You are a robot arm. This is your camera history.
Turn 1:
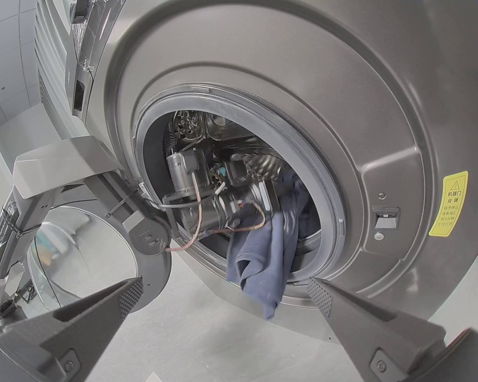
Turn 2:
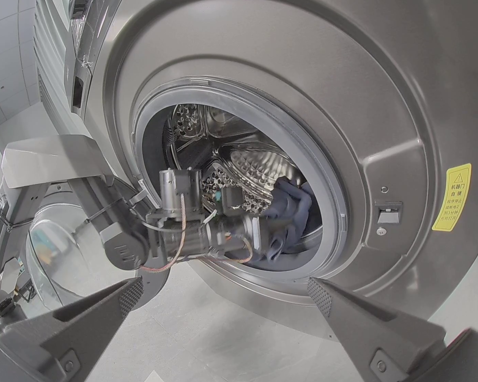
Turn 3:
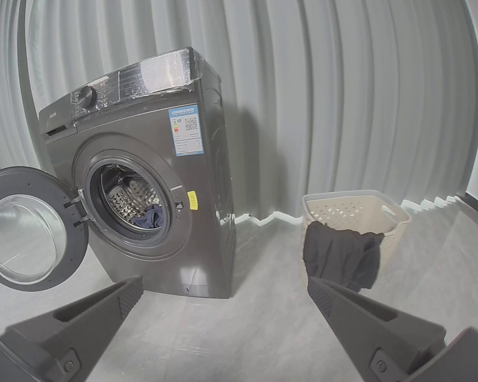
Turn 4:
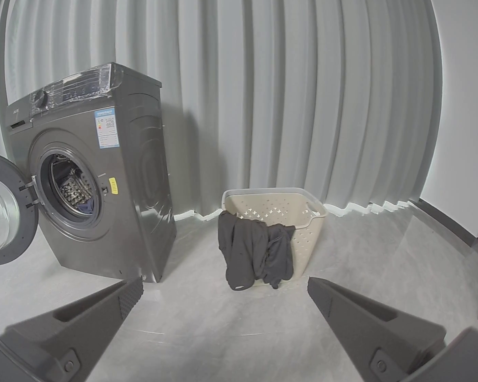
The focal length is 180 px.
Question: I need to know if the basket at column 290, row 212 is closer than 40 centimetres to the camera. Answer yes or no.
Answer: No.

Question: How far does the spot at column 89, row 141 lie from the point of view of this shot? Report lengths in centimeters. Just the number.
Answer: 40.7

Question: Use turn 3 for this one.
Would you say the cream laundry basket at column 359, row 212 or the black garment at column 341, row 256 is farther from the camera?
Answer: cream laundry basket

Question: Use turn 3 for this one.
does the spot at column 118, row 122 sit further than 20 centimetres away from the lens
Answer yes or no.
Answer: Yes.

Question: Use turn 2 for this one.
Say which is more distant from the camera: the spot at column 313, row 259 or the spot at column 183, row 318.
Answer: spot at column 183, row 318

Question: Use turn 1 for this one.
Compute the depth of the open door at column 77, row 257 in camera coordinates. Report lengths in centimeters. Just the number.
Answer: 31.0

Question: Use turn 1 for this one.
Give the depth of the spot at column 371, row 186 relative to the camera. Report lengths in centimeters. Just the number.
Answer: 11.3

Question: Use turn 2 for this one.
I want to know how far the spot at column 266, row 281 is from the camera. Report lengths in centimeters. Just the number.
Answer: 31.0

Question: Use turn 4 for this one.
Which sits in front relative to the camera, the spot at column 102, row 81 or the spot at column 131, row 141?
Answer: spot at column 102, row 81

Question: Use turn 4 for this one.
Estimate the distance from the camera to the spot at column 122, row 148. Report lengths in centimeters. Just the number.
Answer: 43.5

